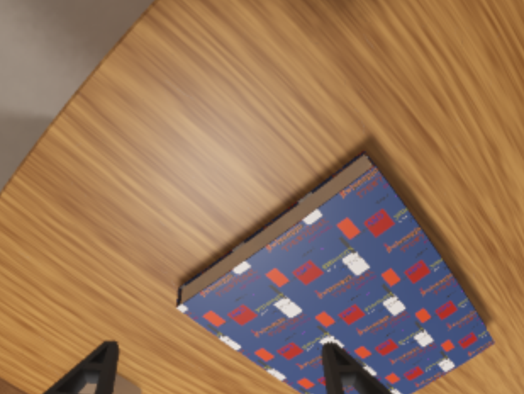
In terms of distance to the camera, which is greater: pixel (460, 360) or the book at (340, 291)? -> pixel (460, 360)
Quick one: how much further out is pixel (170, 255) than pixel (26, 163) in centimetres? No need to be exact. -> ~4 cm
camera to pixel (418, 216) distance pls
Give it in centimetres. No need to be exact. -> ~29 cm
Can you tell how far pixel (1, 248) is from the camera in centimetres? No need to be exact. -> ~28 cm
